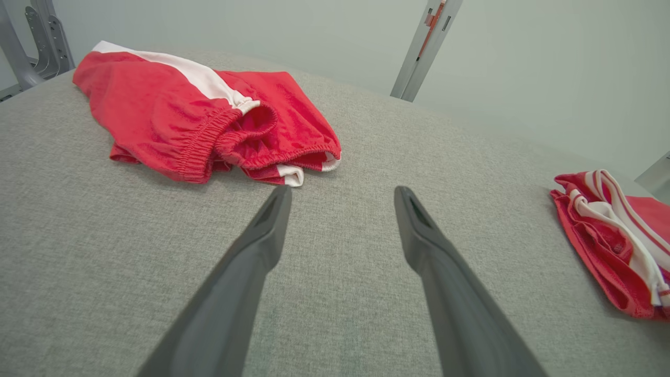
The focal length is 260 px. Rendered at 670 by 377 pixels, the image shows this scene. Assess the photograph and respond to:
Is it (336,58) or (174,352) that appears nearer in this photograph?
(174,352)

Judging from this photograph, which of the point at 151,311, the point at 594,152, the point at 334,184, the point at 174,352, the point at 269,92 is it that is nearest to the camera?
the point at 174,352

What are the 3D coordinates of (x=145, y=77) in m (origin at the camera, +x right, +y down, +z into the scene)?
(-0.170, -0.093, 0.223)

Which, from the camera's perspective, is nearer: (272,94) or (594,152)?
(272,94)

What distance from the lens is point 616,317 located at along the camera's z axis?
0.21 meters

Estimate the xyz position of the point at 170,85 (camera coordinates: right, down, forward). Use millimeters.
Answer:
(-146, -85, 223)

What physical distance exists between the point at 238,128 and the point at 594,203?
14.78 inches

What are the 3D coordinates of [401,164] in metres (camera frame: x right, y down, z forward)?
(0.073, -0.019, 0.281)

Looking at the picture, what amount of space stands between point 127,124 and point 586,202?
452 mm

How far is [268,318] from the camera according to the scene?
0.15 m

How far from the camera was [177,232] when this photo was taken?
16.8 centimetres

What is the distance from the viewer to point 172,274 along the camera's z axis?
152mm

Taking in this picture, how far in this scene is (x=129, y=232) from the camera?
0.526 feet

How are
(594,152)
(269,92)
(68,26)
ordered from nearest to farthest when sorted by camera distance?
(269,92) < (68,26) < (594,152)

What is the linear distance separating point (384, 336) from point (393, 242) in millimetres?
69

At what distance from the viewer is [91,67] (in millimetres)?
236

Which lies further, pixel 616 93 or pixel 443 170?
pixel 616 93

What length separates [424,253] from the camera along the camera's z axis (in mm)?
76

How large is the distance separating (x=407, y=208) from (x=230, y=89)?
0.22 m

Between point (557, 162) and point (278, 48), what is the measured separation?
2.267ft

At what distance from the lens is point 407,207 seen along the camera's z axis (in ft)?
0.30

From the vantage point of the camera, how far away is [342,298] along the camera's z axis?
0.553ft

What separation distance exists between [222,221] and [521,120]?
94.3 cm
